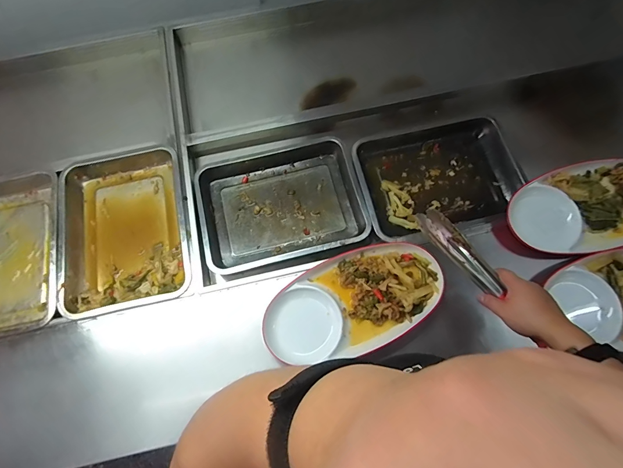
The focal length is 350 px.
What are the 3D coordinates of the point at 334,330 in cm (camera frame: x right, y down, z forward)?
(4.2, 17.6, 64.3)

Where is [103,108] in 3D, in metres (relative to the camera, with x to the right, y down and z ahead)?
(-0.627, -0.377, 1.063)

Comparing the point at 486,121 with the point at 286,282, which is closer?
the point at 286,282

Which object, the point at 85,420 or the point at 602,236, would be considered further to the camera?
the point at 602,236

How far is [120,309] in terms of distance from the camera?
0.696m

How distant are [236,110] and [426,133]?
0.538 metres

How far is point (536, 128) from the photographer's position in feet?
3.278

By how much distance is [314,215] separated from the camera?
80.0 centimetres

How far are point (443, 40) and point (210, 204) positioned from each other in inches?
37.47

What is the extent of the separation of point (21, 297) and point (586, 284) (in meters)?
1.124

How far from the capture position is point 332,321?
648 mm

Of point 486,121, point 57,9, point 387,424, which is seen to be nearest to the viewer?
point 387,424

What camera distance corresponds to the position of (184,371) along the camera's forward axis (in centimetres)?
66.9

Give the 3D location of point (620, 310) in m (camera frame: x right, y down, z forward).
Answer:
(0.560, 0.138, 0.640)

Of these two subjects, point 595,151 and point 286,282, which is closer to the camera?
point 286,282

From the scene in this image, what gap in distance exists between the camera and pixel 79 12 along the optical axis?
1.775 meters

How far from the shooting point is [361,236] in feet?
2.419

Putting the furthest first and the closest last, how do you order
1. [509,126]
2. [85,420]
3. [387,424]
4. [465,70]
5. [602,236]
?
1. [465,70]
2. [509,126]
3. [602,236]
4. [85,420]
5. [387,424]

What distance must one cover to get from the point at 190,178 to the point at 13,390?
510mm

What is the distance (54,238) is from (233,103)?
22.41 inches

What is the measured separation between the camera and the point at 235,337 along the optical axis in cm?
68.4

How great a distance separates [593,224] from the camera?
2.337ft

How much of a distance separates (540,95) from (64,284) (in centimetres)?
117.3
